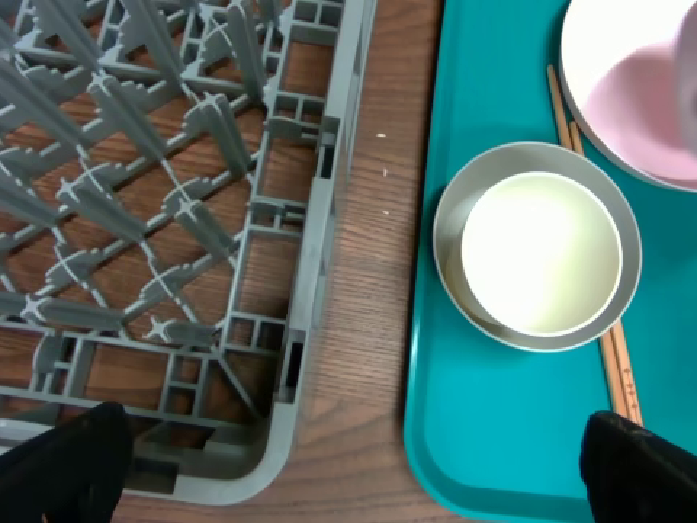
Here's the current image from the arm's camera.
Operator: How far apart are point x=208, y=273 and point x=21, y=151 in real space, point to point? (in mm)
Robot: 125 millimetres.
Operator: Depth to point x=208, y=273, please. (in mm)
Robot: 292 millimetres.
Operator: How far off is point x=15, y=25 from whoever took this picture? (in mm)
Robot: 298 millimetres.
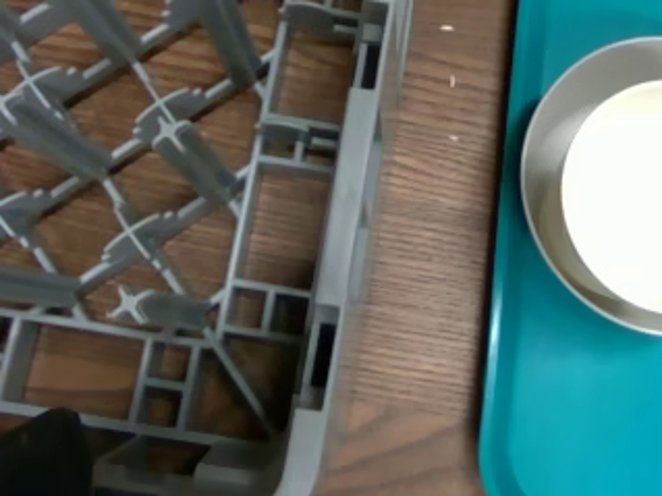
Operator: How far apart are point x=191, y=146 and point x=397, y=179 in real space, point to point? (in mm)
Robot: 112 millimetres.
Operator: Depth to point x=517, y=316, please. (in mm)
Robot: 290 millimetres.
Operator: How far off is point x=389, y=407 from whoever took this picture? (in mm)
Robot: 291 millimetres.
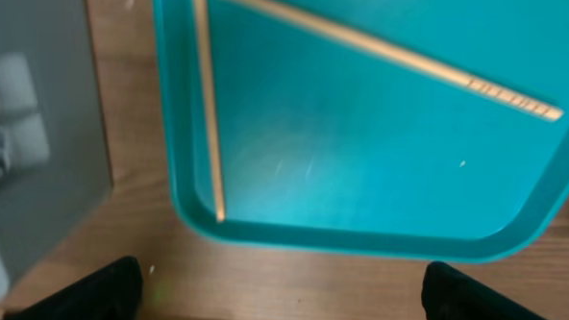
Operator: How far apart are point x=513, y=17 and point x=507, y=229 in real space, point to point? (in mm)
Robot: 175 millimetres.
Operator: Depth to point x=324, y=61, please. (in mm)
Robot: 207 millimetres.
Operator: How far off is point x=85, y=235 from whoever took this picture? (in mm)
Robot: 282 millimetres.
